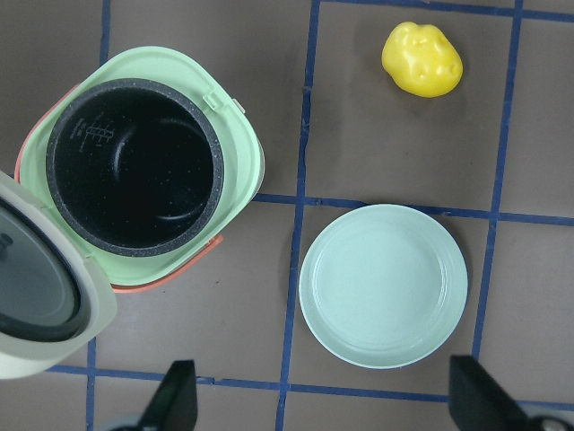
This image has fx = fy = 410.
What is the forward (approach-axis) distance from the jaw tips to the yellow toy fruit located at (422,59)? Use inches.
11.9 in
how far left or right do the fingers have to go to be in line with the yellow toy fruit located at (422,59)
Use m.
0.130 m to the right
